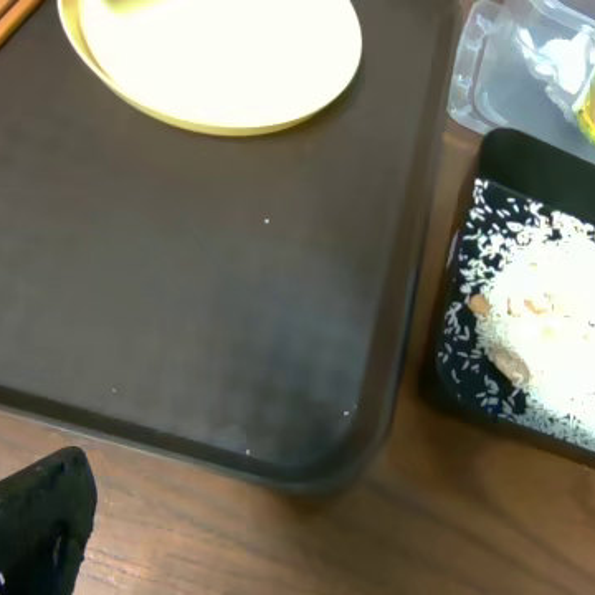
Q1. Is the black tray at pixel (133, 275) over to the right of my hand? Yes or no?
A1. No.

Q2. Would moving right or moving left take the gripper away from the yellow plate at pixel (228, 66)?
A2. right

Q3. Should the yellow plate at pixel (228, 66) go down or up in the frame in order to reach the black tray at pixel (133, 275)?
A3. down

